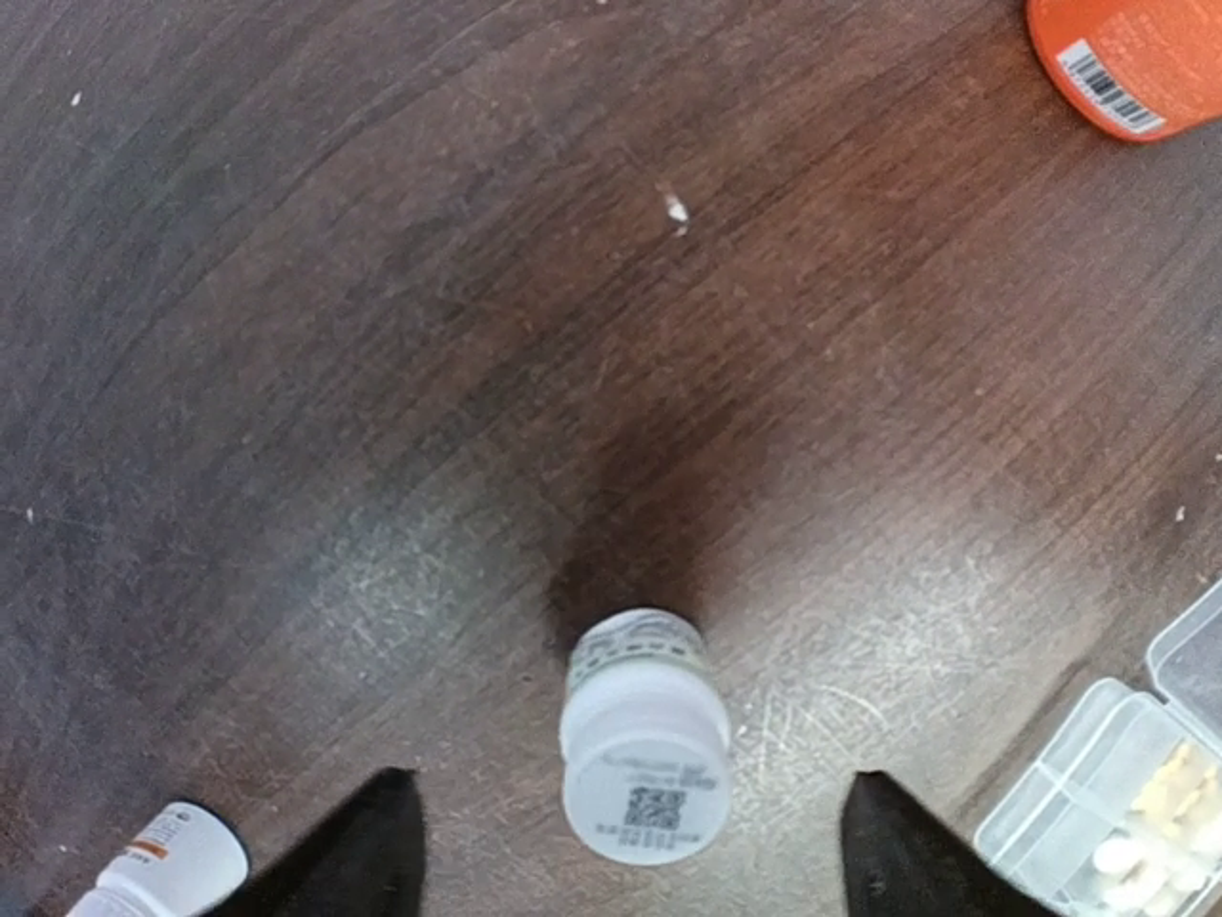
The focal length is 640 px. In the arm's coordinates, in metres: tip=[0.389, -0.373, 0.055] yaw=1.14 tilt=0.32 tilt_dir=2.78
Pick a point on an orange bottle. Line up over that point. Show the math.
Orange bottle: at (1100, 65)
Going straight down, the gripper lands at: (636, 810)
Error right in the picture ≈ 0.102 m
Error up in the picture ≈ 0.142 m
Picture right, in the arm's axes = (cos(yaw), sin(yaw)) = (cos(1.14), sin(1.14)) = (0.418, 0.909)
Picture up, in the arm's axes = (-sin(yaw), cos(yaw)) = (-0.909, 0.418)
Move = error right * picture right + error up * picture up = 0.102 * (0.418, 0.909) + 0.142 * (-0.909, 0.418) = (-0.086, 0.152) m
New position = tip + move = (0.389, -0.373) + (-0.086, 0.152) = (0.303, -0.221) m
Length of the move = sqrt((-0.086)^2 + 0.152^2) = 0.175 m
Lined up before the move (within 0.02 m)? 0.175 >= 0.02, so no
